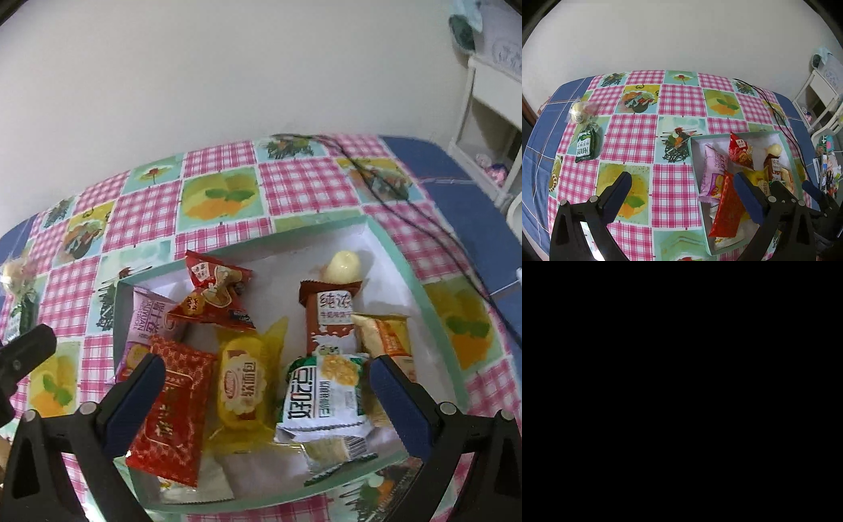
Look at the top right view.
the green biscuit packet at <586, 145> distance from viewpoint: 20.7 centimetres
sensor-to-surface at <759, 57> distance: 33.7 centimetres
depth difference (the surface at <624, 83> farther than the surface at <629, 181>): 25.2 centimetres
sensor-to-surface at <624, 57> distance: 34.1 centimetres
